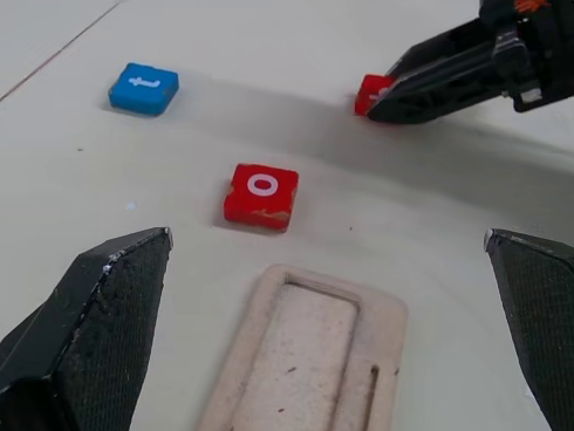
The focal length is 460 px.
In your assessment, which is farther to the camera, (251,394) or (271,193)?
(271,193)

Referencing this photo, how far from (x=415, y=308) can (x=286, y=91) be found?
14.8 cm

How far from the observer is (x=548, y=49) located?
0.635 feet

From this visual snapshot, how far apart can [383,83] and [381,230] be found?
0.091m

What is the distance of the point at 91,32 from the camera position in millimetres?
290

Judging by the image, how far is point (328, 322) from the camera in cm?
17.2

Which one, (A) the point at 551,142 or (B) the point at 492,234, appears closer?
(B) the point at 492,234

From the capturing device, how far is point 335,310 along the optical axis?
17.6cm

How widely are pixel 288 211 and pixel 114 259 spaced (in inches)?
5.13

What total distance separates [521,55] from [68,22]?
0.869ft

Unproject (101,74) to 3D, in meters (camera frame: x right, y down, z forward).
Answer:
(-0.106, -0.081, 0.263)

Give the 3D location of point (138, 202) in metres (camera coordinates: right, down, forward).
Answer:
(-0.066, -0.006, 0.207)

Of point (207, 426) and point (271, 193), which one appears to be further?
point (271, 193)

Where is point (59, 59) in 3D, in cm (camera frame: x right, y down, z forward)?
(-13.3, -9.2, 26.8)

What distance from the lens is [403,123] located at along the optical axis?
0.249m

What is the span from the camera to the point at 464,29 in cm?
23.0

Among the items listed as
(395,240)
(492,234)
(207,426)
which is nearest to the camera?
(492,234)

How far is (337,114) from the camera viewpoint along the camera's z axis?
0.255m

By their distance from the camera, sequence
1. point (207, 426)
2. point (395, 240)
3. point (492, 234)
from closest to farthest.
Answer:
1. point (492, 234)
2. point (207, 426)
3. point (395, 240)

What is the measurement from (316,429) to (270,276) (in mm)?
60

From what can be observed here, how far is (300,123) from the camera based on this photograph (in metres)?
0.250

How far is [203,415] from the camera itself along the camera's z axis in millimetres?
148

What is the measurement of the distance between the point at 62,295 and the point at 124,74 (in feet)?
0.686
